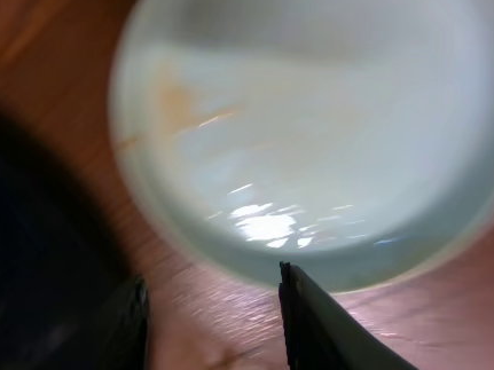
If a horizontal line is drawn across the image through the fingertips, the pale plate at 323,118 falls above it.
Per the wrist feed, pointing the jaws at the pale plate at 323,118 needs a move up.
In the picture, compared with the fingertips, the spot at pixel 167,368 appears lower.
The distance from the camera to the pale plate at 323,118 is 19.4cm.
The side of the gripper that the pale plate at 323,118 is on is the right.
